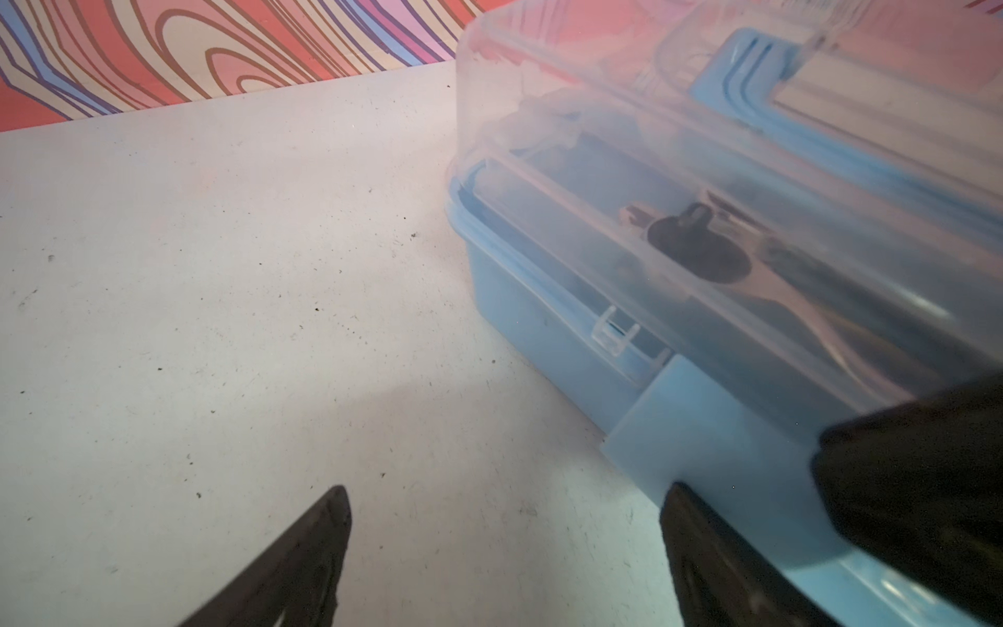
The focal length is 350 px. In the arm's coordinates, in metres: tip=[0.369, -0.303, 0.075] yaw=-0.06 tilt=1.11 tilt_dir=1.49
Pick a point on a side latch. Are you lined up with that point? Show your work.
Side latch: pixel (667, 424)
Going straight down, the gripper lands at: (495, 537)
Error right in the image ≈ 0.042 m
Error up in the image ≈ 0.016 m
Image right, in the arm's axes = (cos(yaw), sin(yaw)) = (cos(-0.06), sin(-0.06)) = (0.998, -0.060)
Image up, in the arm's axes = (-sin(yaw), cos(yaw)) = (0.060, 0.998)
Move = error right × image right + error up × image up = 0.042 × (0.998, -0.060) + 0.016 × (0.060, 0.998) = (0.043, 0.013) m
Goal = tip + move = (0.369, -0.303) + (0.043, 0.013) = (0.412, -0.290) m
Length of the move = √(0.043² + 0.013²) = 0.045 m
Lined up (within 0.02 m)? 0.045 ≥ 0.02, so no
